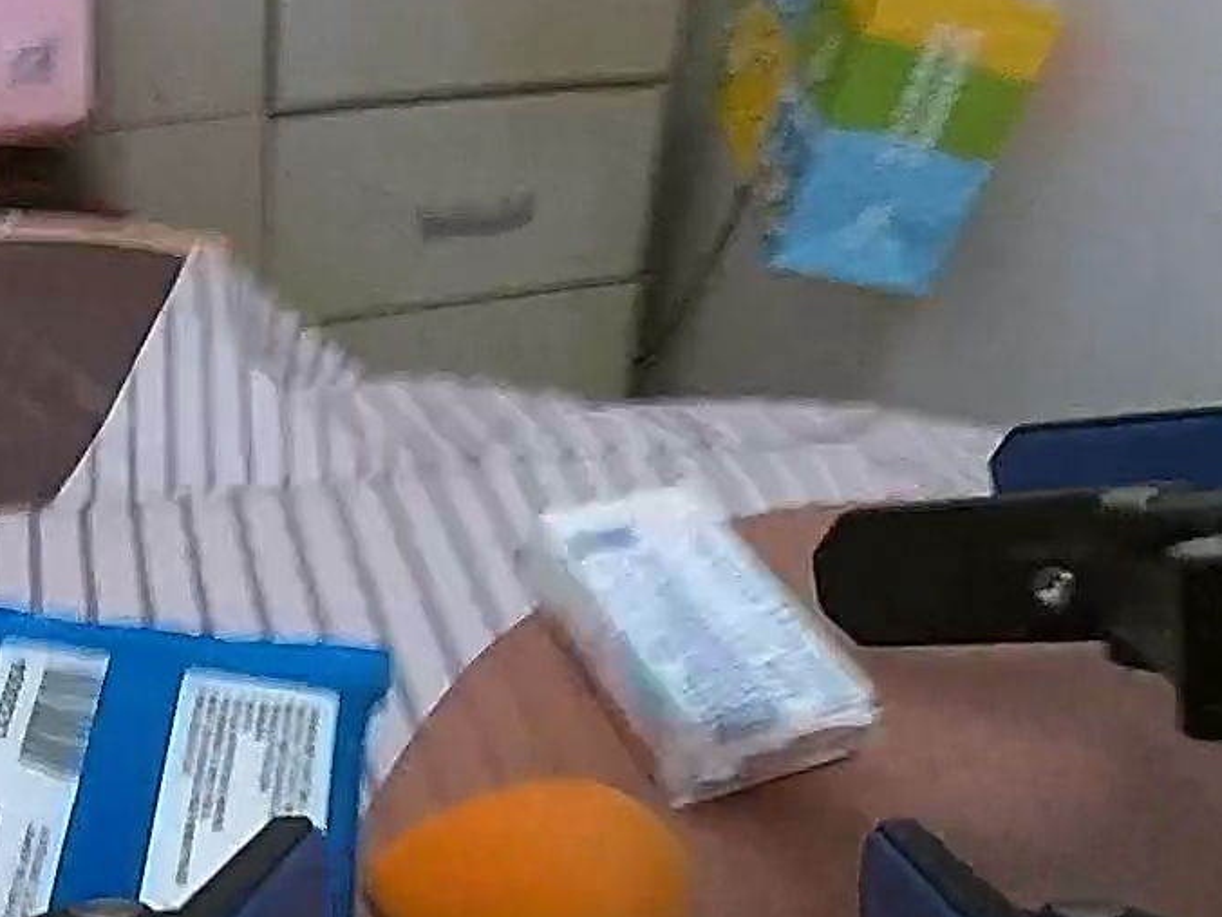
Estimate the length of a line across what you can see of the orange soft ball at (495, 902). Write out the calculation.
Physical size: about 5.3 cm
Endpoints: (369, 902), (686, 902)
Size in the image = 686 - 369 = 317 px
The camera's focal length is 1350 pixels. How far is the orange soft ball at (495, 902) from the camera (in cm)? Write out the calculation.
Depth = focal length * physical size / size in the image = 1350 * 5.3 / 317 = 22.6 cm
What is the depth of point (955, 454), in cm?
39.2
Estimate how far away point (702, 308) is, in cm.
116.5
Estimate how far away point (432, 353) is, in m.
1.165
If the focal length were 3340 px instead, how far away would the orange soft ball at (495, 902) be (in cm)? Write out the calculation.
Depth = focal length * physical size / size in the image = 3340 * 5.3 / 317 = 55.8 cm
